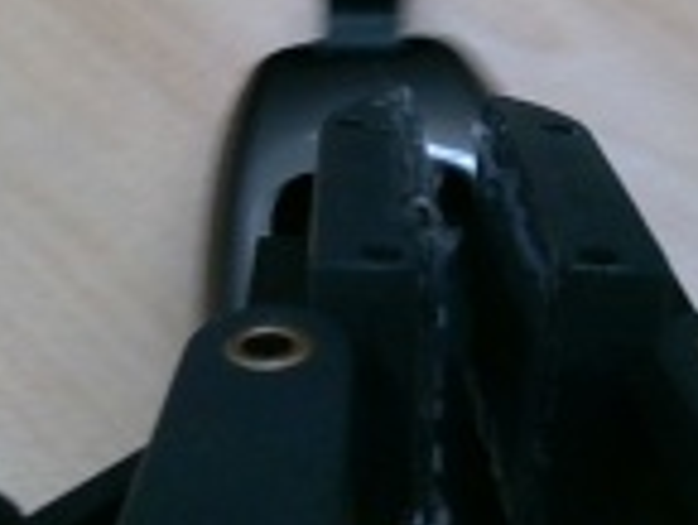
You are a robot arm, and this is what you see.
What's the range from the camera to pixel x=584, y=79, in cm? From the viewpoint of this photo, pixel x=584, y=79 is 14.5 centimetres away.
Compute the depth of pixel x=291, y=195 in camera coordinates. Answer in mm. Seen from the camera, pixel x=291, y=195 lies at a depth of 101 millimetres.
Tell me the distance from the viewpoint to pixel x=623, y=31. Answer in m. The z-distance from the camera to pixel x=623, y=31 is 0.149 metres.
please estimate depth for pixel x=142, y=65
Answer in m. The z-distance from the camera to pixel x=142, y=65 is 0.150 metres.
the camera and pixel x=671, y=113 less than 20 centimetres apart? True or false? true
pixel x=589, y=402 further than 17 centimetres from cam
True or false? false
